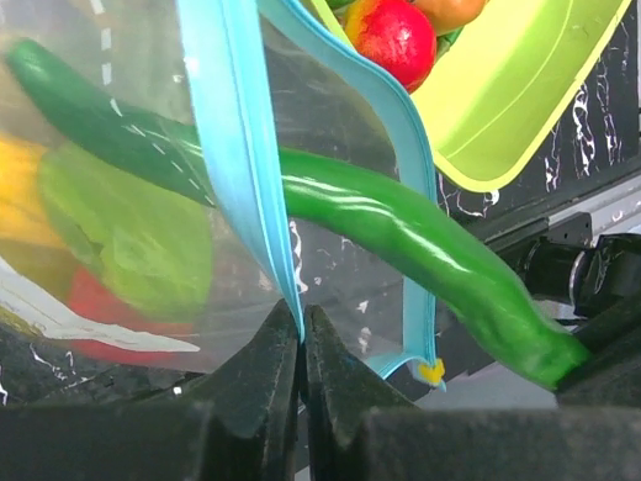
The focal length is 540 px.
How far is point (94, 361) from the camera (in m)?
0.350
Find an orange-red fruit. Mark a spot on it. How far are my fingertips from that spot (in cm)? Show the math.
Where the fingertips would meet: pixel (299, 313), depth ≈ 14.9 cm
Orange-red fruit: pixel (388, 28), depth ≈ 35.0 cm
Ahead = object depth - fingertip depth = 35.0 - 14.9 = 20.1 cm
Right of the fingertips ≈ 5.6 cm
Down from the fingertips ≈ -16.3 cm
Straight-line distance = √(ahead² + right² + down²) = √(20.1² + 5.6² + (-16.3)²) = 26.5 cm
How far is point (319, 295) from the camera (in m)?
0.437
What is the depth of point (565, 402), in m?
0.175
